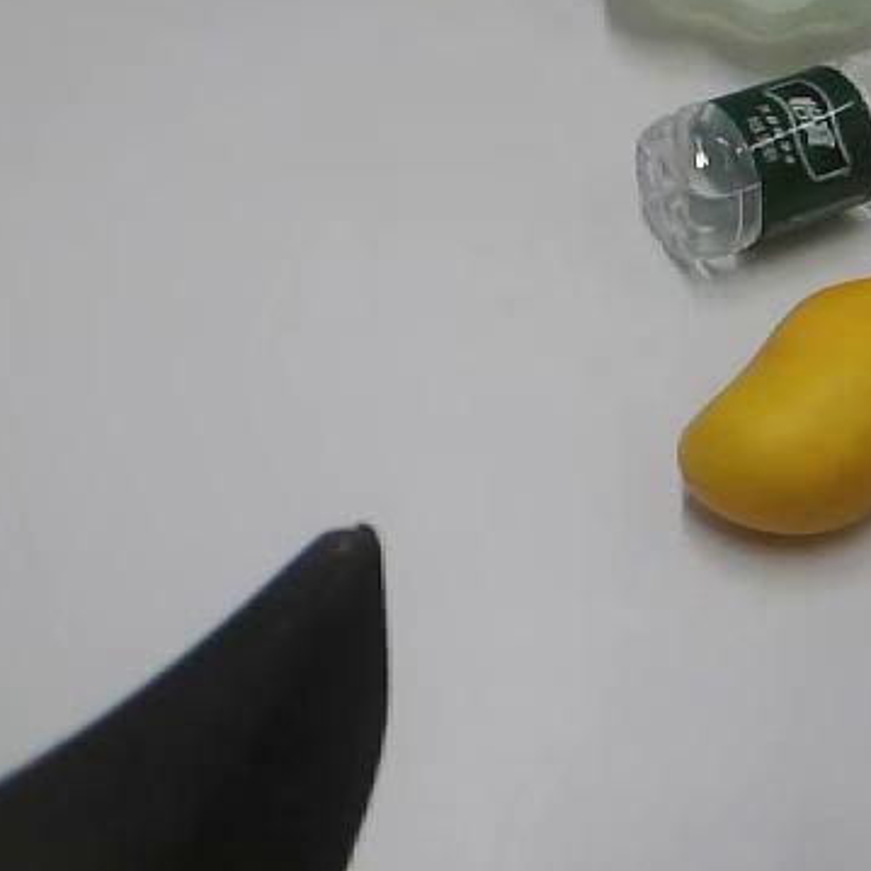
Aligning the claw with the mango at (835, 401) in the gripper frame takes 3 inches right and 3 inches down.
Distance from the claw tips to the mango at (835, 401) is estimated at 10 inches.
